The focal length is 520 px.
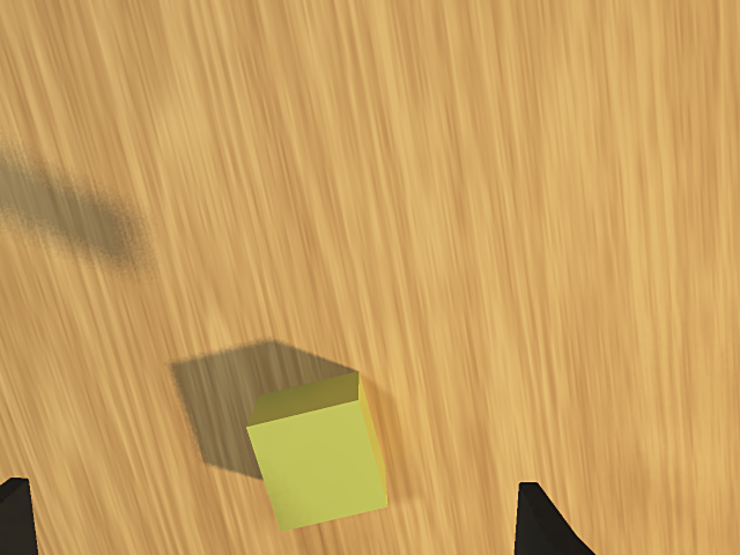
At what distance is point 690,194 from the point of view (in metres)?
0.194

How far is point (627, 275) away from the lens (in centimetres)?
20.0

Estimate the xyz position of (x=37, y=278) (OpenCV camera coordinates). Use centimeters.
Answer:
(-12.5, 0.0, 19.7)

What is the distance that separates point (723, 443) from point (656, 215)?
0.101 metres

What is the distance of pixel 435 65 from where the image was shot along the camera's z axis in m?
0.183

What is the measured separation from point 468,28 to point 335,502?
17.4cm

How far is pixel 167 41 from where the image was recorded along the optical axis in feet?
0.592

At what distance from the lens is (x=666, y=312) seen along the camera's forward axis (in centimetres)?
20.3

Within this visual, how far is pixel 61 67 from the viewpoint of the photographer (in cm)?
18.2

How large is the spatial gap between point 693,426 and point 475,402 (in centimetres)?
9.0

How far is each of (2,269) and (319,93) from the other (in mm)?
136

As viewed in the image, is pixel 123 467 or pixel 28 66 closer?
pixel 28 66

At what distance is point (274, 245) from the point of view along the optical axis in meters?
0.196

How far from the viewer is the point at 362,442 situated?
18.4 centimetres

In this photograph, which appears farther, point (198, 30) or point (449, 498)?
point (449, 498)

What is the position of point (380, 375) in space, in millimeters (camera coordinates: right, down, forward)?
(4, 39, 207)
